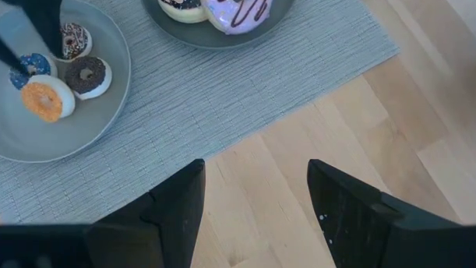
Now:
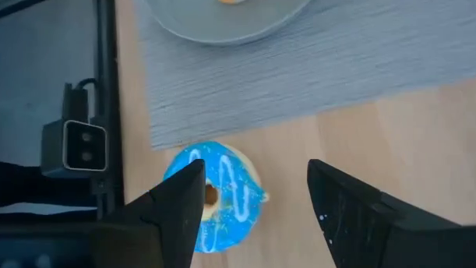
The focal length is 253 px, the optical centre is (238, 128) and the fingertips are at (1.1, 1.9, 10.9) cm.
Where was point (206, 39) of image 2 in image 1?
[56, 157]
